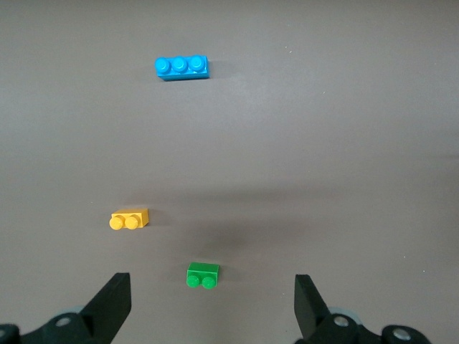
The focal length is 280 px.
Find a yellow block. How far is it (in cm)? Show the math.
Position in the image: (133, 218)
Endpoints: (110, 219), (148, 219)
Apparent size = 148 - 110 = 38 px
Physical size ≈ 7.3 cm
Depth = focal length · physical size / apparent size = 280 · 7.3 / 38 = 53.8 cm
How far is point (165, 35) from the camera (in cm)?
53.8
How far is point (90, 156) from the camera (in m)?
0.58
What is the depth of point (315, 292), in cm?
15.0
